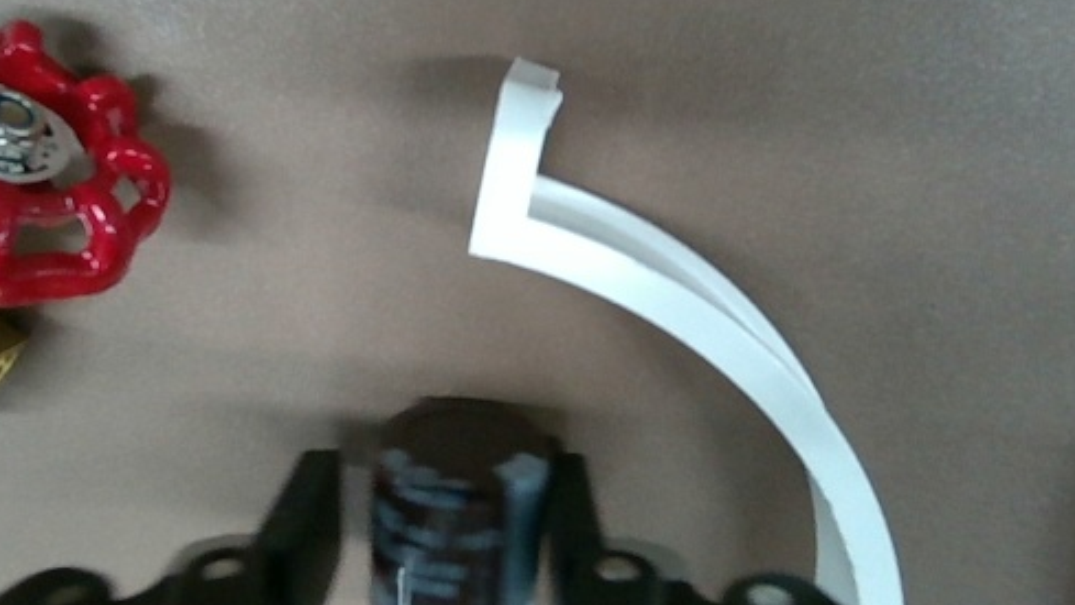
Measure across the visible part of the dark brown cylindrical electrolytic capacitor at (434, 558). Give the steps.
Real size ≈ 2.8 cm
Endpoints: (369, 550), (537, 572)
Size in pixels = √((537 - 369)² + (572 - 550)²) = 169 px
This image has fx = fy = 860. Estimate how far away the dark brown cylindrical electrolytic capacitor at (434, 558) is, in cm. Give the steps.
Distance = focal length × real size / size in pixels = 860 × 2.8 / 169 = 14.2 cm
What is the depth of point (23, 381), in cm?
16.3
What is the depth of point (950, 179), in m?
0.14
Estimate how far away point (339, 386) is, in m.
0.16
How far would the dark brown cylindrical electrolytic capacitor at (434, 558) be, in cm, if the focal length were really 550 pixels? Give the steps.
Distance = focal length × real size / size in pixels = 550 × 2.8 / 169 = 9.1 cm
